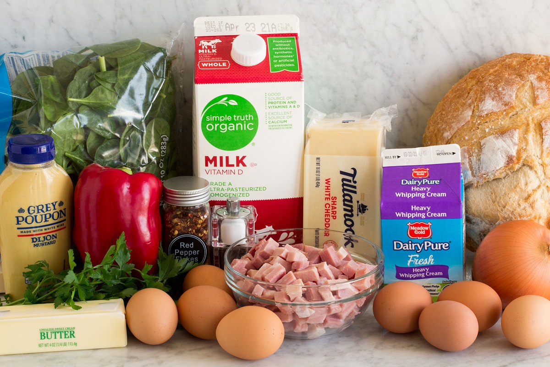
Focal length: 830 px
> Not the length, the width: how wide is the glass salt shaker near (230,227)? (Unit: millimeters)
38 millimeters
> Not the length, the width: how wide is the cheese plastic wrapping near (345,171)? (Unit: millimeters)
70 millimeters
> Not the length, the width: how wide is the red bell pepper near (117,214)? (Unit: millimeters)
90 millimeters
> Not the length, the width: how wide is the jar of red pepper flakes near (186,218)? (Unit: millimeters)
41 millimeters
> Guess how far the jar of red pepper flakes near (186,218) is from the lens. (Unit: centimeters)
71 centimeters
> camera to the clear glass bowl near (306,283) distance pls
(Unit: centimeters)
64 centimeters
